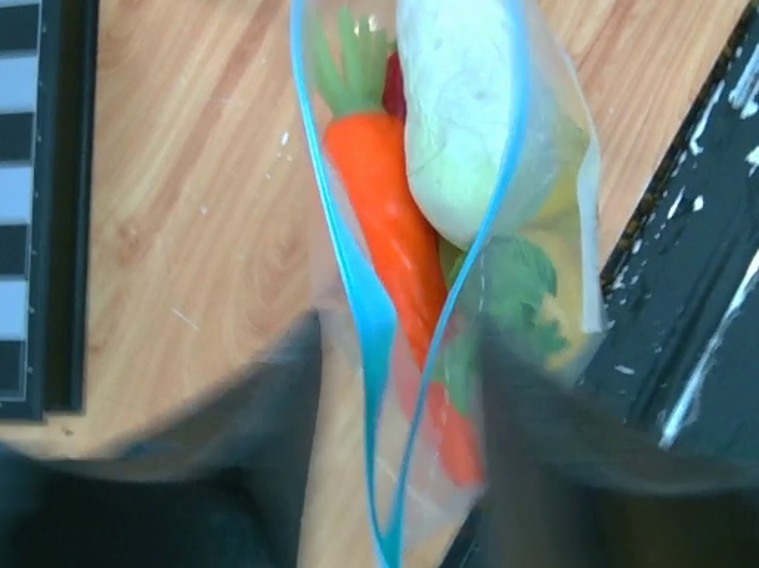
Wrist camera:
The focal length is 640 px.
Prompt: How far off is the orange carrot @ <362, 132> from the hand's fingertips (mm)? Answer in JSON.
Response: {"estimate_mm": 90}

